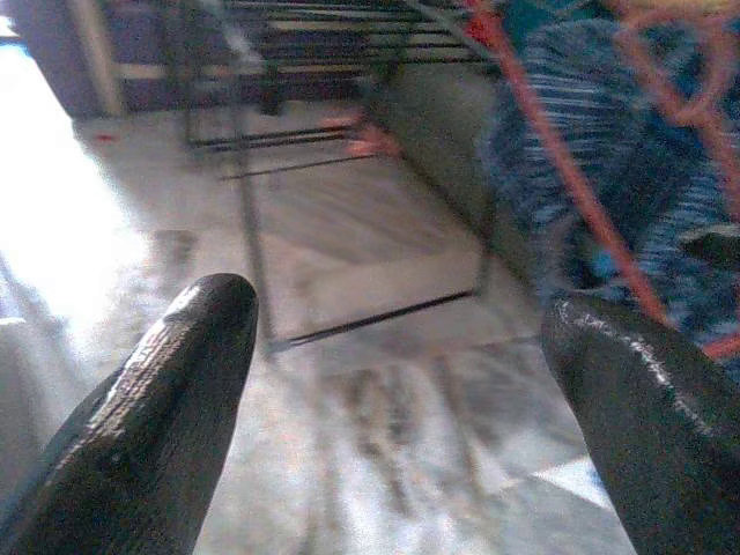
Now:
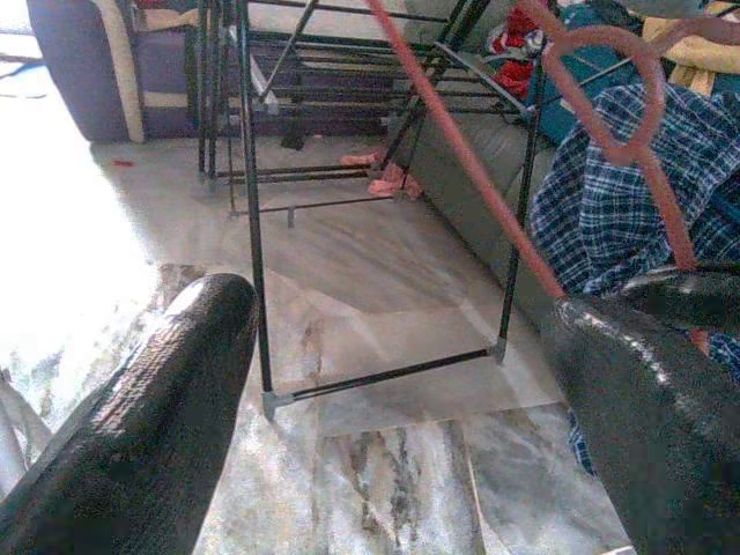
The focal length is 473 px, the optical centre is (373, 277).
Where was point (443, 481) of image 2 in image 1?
[434, 408]
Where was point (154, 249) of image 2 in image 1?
[144, 218]
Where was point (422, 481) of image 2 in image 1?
[415, 409]
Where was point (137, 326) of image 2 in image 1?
[138, 289]
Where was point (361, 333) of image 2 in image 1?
[350, 283]
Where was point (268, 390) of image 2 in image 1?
[269, 337]
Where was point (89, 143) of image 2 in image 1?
[71, 120]
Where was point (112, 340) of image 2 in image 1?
[115, 302]
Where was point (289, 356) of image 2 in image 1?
[285, 307]
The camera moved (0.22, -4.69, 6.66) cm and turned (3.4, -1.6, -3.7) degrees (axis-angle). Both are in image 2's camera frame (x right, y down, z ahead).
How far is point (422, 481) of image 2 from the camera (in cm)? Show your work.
Match in image 1: (415, 409)
Lens distortion: small
With the camera's turn undone = (415, 409) rotated by (-3.4, 1.6, 3.7) degrees = (420, 443)
Shift in y = 443 − 481 = -38 px
Pixels from centre = 443 − 277 = 166 px
Depth = (focal length × move down − pixels from centre × move ahead) / shift = (473 × (-4.69) − 166 × 6.66) / (-38) = (-2218.37 − 1105.56) / (-38) = -3323.93 / (-38) = 87.5 cm
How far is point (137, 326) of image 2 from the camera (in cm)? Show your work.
Match in image 1: (138, 289)
Lens distortion: small
With the camera's turn undone = (138, 289) rotated by (-3.4, 1.6, 3.7) degrees = (153, 302)
Shift in y = 302 − 326 = -24 px
Pixels from centre = 302 − 277 = 25 px
Depth = (focal length × move down − pixels from centre × move ahead) / shift = (473 × (-4.69) − 25 × 6.66) / (-24) = (-2218.37 − 166.5) / (-24) = -2384.87 / (-24) = 99.4 cm
